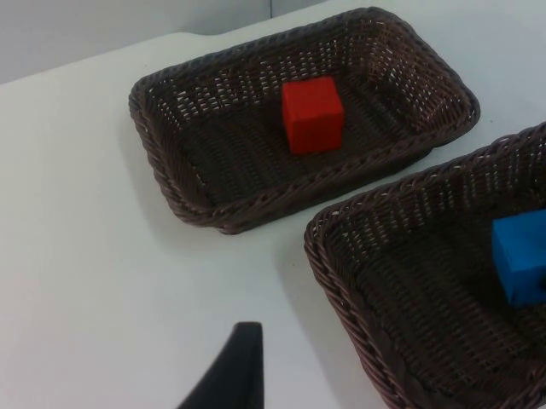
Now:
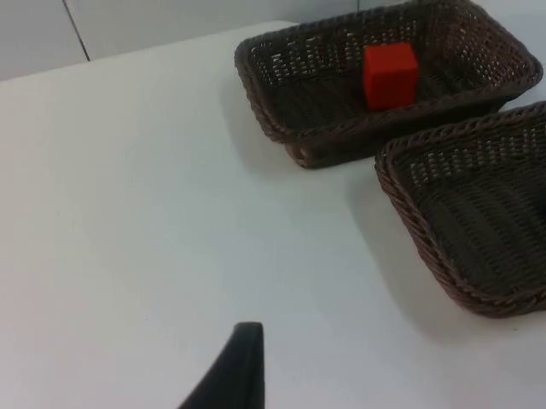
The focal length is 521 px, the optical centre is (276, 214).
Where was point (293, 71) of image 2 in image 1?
[203, 108]
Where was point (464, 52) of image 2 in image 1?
[392, 76]
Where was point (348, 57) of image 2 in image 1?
[265, 87]
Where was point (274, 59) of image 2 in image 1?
[178, 98]
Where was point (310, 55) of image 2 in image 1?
[220, 90]
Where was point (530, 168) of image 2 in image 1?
[470, 219]
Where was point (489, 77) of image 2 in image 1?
[420, 109]
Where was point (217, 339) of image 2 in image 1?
out of view
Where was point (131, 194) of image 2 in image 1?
[20, 285]
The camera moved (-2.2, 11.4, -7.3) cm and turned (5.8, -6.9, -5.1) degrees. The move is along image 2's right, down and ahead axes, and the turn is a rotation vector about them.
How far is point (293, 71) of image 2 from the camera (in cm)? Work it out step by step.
Same point in image 1: (203, 108)
Lens distortion: small
Without the rotation = (203, 108) rotated by (-5.8, 6.9, 5.1) degrees = (274, 160)
Disparity in y = 160 - 71 = 89 px
Pixels from centre = 160 - 214 = -54 px
Depth = (focal length * move down - pixels from centre * move ahead) / disparity = (521 * 11.4 - (-54) * (-7.3)) / 89 = (5939.4 - 394.2) / 89 = 5545.2 / 89 = 62.3 cm
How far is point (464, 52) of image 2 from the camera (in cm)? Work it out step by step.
Same point in image 1: (392, 76)
Lens distortion: small
Without the rotation = (392, 76) rotated by (-5.8, 6.9, 5.1) degrees = (467, 141)
Disparity in y = 141 - 52 = 89 px
Pixels from centre = 141 - 214 = -73 px
Depth = (focal length * move down - pixels from centre * move ahead) / disparity = (521 * 11.4 - (-73) * (-7.3)) / 89 = (5939.4 - 532.9) / 89 = 5406.5 / 89 = 60.7 cm
